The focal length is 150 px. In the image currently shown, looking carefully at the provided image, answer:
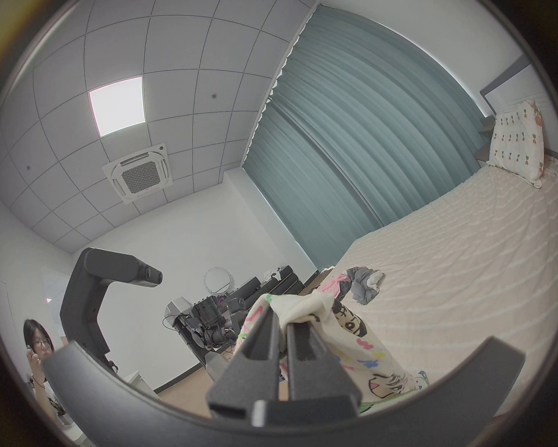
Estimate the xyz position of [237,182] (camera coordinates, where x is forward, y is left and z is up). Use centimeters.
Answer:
(309.5, 88.6, 88.5)

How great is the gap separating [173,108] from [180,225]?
6.708 feet

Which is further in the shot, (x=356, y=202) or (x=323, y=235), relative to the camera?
(x=323, y=235)

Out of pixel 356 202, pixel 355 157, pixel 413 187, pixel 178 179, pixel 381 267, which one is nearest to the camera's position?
pixel 381 267

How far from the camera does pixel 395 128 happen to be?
3.688 feet

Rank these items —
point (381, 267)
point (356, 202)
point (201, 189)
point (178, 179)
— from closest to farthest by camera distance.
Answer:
point (381, 267)
point (356, 202)
point (178, 179)
point (201, 189)

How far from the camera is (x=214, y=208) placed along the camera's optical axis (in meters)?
3.04

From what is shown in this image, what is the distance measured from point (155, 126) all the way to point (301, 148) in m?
1.99

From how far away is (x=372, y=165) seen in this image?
4.862ft

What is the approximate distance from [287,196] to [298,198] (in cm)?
24.1

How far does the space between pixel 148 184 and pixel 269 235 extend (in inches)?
91.48

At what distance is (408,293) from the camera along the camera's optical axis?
0.48m

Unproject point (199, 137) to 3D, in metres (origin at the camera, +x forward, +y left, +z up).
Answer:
(1.942, 1.201, 1.314)

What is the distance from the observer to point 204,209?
9.637 feet

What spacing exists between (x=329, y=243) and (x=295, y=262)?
0.78 m

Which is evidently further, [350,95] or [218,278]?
[218,278]

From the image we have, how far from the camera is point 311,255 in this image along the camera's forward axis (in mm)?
2926

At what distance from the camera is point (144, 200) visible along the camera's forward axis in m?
2.12

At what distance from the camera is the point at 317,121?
5.531ft

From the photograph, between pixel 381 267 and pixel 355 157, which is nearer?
pixel 381 267

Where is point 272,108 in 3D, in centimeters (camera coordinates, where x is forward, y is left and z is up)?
(204.6, 9.5, 182.9)

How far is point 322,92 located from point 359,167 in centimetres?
104.3

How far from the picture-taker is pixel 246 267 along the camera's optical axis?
278.3cm
